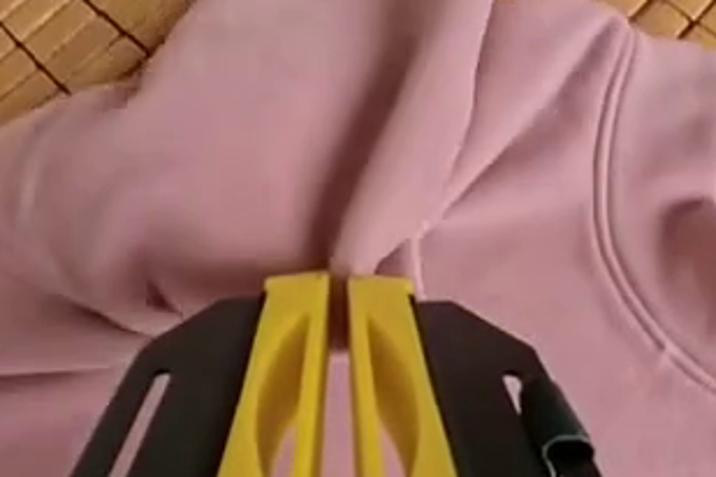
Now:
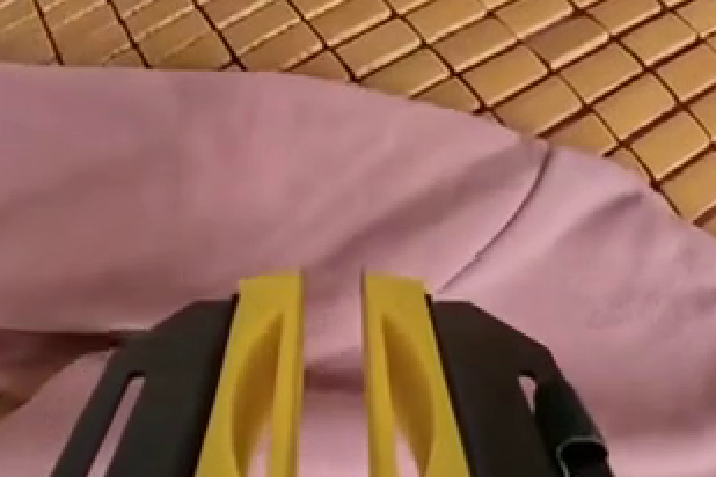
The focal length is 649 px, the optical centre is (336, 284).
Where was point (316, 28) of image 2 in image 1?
out of view
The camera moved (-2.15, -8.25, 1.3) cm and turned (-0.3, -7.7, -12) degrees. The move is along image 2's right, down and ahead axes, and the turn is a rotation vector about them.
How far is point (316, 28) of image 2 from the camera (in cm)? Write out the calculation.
In image 1: out of view, so can't triangulate
Depth by eye: about 32.5 cm
